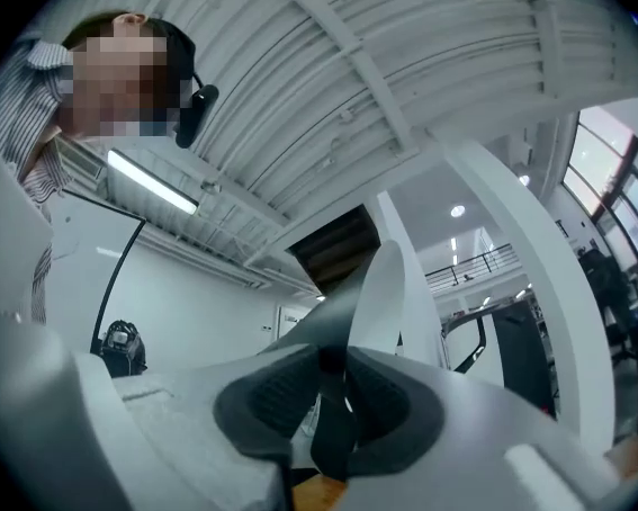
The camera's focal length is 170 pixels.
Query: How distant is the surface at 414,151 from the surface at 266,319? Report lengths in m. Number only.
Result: 3.58
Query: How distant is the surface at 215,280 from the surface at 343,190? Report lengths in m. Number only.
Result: 2.67
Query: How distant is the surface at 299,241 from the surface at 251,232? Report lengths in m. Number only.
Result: 0.76
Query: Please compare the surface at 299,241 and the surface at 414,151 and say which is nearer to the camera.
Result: surface at 414,151
